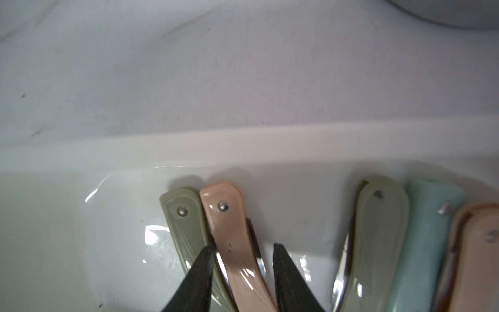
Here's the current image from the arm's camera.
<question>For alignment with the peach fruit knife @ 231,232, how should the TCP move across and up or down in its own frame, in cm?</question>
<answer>left 0.7 cm / up 1.2 cm</answer>
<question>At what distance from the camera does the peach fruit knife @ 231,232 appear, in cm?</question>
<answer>~9.4 cm</answer>
